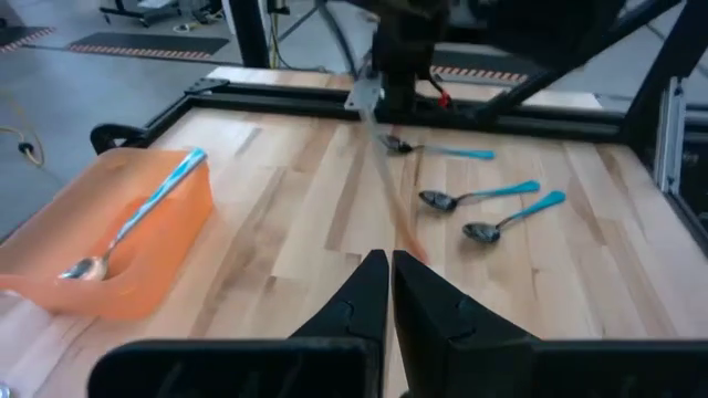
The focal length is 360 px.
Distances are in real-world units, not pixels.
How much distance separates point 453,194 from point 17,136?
2.849 meters

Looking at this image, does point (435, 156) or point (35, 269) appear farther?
point (435, 156)

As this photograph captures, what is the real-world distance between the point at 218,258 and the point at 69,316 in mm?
139

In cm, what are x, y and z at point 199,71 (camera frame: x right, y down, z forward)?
(-129.5, -107.8, 292.9)

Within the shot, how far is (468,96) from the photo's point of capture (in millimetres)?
639

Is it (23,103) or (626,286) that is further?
(23,103)

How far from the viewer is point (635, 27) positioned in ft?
1.450

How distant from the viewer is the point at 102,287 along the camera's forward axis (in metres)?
0.285

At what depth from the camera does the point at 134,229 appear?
1.244 feet

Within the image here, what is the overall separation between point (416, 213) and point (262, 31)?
1699 millimetres

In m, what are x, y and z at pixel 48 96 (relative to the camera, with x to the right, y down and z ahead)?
(-2.266, -0.775, 2.600)

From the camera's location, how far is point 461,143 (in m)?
0.546

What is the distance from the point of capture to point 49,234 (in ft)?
1.145

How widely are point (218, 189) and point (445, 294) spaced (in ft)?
1.444

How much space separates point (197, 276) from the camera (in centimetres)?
36.3

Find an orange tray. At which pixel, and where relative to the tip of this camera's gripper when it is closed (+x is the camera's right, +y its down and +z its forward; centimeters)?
(167, 254), offset (-20.1, 3.4, 24.9)

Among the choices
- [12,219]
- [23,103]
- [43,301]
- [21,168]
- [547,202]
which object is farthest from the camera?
[23,103]

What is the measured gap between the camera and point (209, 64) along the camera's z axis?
3021mm
